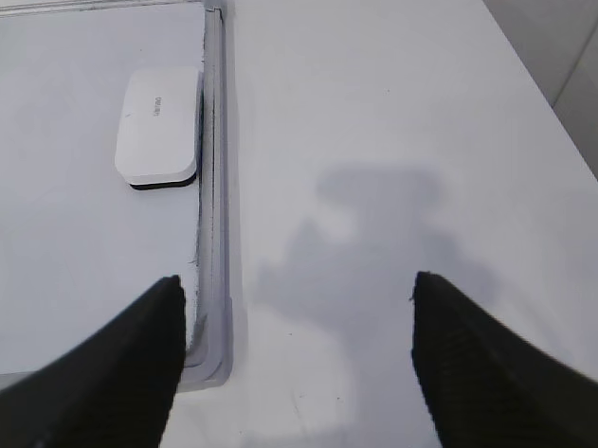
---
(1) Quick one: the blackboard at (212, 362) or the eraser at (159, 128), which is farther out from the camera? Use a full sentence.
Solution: Ranking the eraser at (159, 128) and the blackboard at (212, 362) by depth, the farther comes out as the eraser.
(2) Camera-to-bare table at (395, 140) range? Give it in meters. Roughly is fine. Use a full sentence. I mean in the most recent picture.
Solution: The bare table at (395, 140) appears at a camera distance of 0.42 m.
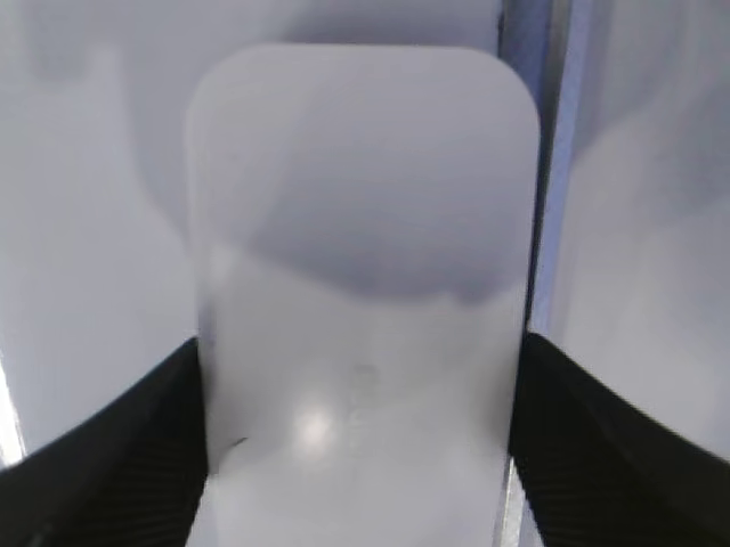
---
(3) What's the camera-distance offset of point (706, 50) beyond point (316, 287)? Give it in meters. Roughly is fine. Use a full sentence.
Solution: Relative to point (316, 287), point (706, 50) is further back by 0.04 m.
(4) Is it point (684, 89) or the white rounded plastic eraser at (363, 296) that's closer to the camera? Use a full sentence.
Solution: Between point (684, 89) and the white rounded plastic eraser at (363, 296), the one closer to the camera is the white rounded plastic eraser at (363, 296).
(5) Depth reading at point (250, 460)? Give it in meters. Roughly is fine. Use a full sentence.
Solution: From the lens, point (250, 460) is about 0.11 m away.
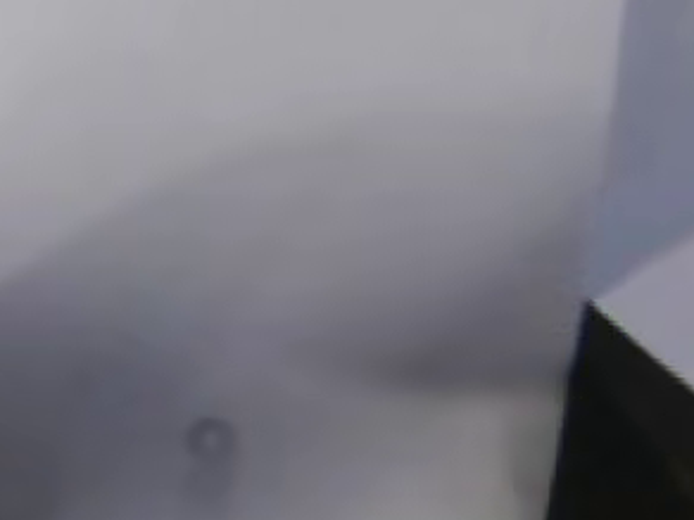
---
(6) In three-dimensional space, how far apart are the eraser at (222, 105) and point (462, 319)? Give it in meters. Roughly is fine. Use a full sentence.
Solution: The distance of the eraser at (222, 105) from point (462, 319) is about 0.03 m.
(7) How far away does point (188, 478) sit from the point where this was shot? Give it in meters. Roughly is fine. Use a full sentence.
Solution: The distance between the lens and point (188, 478) is 0.10 m.
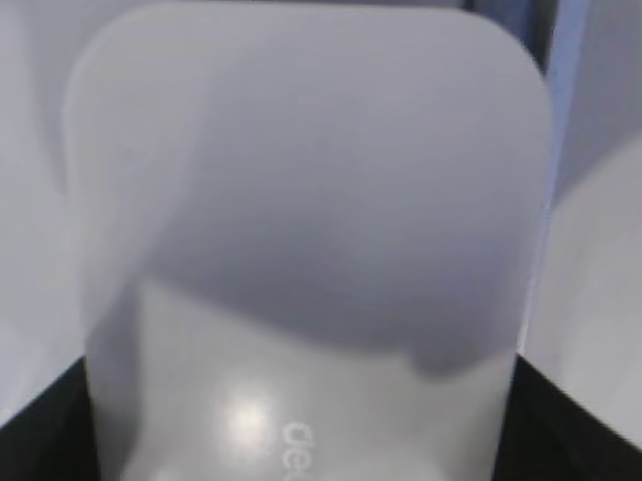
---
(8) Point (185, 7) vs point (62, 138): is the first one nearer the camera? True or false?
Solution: True
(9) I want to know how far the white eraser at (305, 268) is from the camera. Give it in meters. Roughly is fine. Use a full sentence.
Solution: The white eraser at (305, 268) appears at a camera distance of 0.09 m.
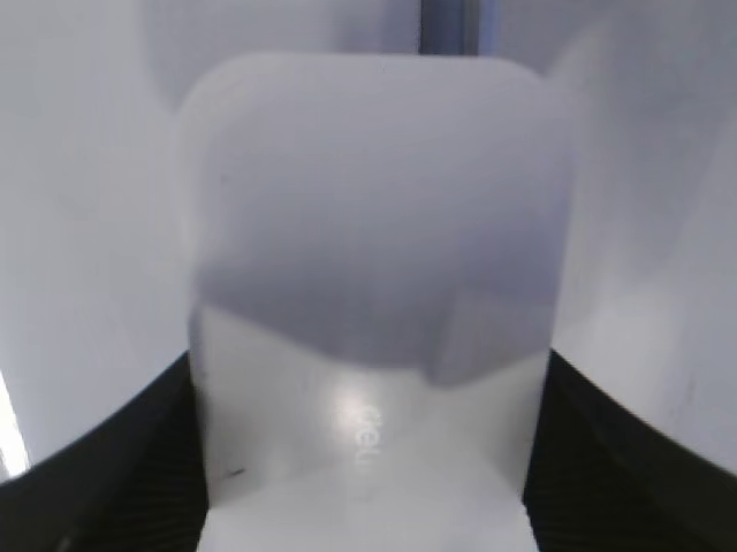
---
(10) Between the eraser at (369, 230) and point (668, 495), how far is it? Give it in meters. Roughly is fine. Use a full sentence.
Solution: The estimated distance from the eraser at (369, 230) to point (668, 495) is 0.05 m.
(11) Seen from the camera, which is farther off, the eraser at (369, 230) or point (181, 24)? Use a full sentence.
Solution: From the camera's viewpoint, the farther of the eraser at (369, 230) and point (181, 24) is point (181, 24).
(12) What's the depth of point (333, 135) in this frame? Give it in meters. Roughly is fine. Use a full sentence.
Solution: Point (333, 135) lies at roughly 0.08 m from the camera.
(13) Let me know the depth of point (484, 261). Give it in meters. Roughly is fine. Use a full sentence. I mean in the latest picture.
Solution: Seen from the camera, point (484, 261) lies at a depth of 0.09 m.
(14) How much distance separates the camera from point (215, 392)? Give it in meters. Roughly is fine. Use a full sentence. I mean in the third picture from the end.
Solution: Seen from the camera, point (215, 392) lies at a depth of 0.10 m.
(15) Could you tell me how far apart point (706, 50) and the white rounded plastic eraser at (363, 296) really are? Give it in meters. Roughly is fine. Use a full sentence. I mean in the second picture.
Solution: The white rounded plastic eraser at (363, 296) lies at a distance from point (706, 50) of about 0.10 m.
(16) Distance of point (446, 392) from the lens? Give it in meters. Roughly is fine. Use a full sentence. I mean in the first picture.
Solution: Measured from the camera, point (446, 392) is 0.10 m away.
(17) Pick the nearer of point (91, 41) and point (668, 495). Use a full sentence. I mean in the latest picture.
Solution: When point (91, 41) and point (668, 495) are compared by distance to the camera, the closer is point (668, 495).
